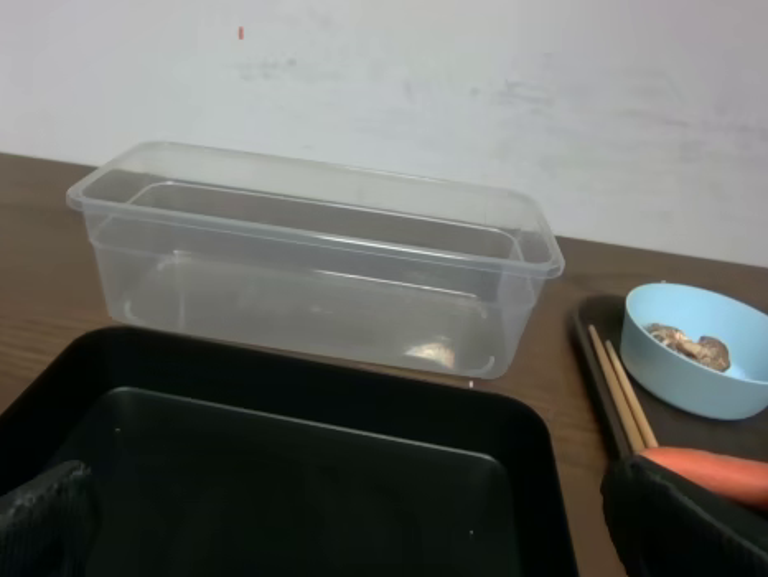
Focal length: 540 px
Along the approach vector, what's the offset from the TCP to the tray located at (300, 475) in centimeters? Approximately 14.7 cm
fingertips—the small light-blue bowl located at (724, 396) distance in centimeters? Approximately 34.6 cm
is the gripper right of the tray located at (300, 475) Yep
